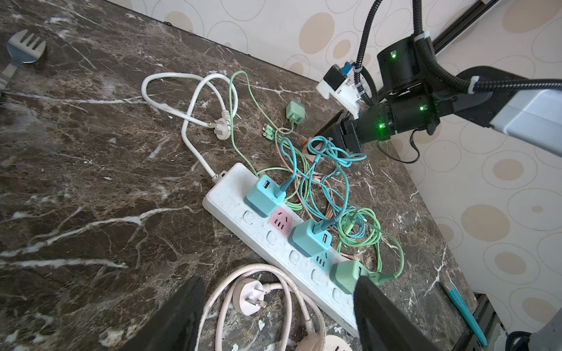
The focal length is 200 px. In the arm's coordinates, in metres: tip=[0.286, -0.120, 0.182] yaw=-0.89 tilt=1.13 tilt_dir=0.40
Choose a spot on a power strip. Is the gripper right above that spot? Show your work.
Power strip: pixel (262, 235)
Spot straight below the gripper: (197, 305)
Error right in the image ≈ 0.061 m
Error up in the image ≈ 0.074 m
Image right, in the arm's axes = (cos(yaw), sin(yaw)) = (cos(-0.89), sin(-0.89)) = (0.629, -0.777)
Image up, in the arm's axes = (-sin(yaw), cos(yaw)) = (0.777, 0.629)
Move = error right · image right + error up · image up = 0.061 · (0.629, -0.777) + 0.074 · (0.777, 0.629) = (0.096, -0.001) m
Target = tip + move = (0.286, -0.120) + (0.096, -0.001) = (0.382, -0.121) m
Length of the move = √(0.096² + (-0.001)²) = 0.096 m
Lined up (within 0.02 m)? 0.096 ≥ 0.02, so no
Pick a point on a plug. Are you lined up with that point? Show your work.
Plug: pixel (264, 198)
Spot straight below the gripper: (197, 305)
Error right in the image ≈ 0.044 m
Error up in the image ≈ 0.105 m
Image right, in the arm's axes = (cos(yaw), sin(yaw)) = (cos(-0.89), sin(-0.89)) = (0.629, -0.777)
Image up, in the arm's axes = (-sin(yaw), cos(yaw)) = (0.777, 0.629)
Move = error right · image right + error up · image up = 0.044 · (0.629, -0.777) + 0.105 · (0.777, 0.629) = (0.109, 0.032) m
Target = tip + move = (0.286, -0.120) + (0.109, 0.032) = (0.395, -0.088) m
Length of the move = √(0.109² + 0.032²) = 0.114 m
Lined up (within 0.02 m)? 0.114 ≥ 0.02, so no
